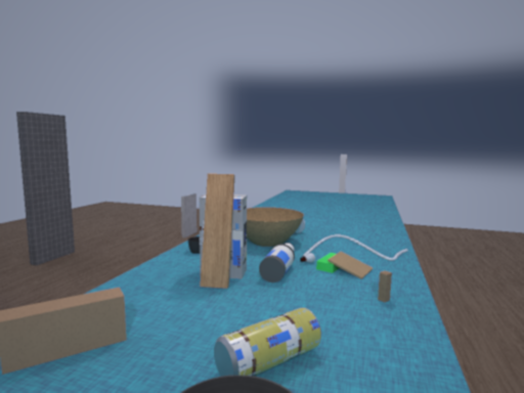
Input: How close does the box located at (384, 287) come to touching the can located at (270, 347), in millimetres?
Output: 198
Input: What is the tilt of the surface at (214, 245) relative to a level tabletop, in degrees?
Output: 75
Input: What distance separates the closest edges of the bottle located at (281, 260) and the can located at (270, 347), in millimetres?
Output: 187
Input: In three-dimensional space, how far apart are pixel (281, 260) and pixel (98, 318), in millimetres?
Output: 344
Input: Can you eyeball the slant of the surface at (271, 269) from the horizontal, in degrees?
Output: 90
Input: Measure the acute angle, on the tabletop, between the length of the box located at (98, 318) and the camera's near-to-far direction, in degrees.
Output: 57
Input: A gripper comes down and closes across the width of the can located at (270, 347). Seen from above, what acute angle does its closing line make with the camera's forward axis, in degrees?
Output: 36
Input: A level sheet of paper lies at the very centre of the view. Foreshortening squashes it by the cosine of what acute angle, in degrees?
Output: 81
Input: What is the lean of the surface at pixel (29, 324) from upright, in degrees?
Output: 0
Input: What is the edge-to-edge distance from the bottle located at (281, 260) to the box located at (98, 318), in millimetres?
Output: 274
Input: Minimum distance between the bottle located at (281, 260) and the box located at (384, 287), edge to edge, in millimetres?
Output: 175
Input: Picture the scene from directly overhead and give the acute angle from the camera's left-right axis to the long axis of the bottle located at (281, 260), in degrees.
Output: 73
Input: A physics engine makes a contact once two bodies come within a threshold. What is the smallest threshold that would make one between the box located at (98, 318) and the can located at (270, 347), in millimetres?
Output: 144
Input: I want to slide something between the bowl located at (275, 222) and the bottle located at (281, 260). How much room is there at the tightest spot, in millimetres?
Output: 63
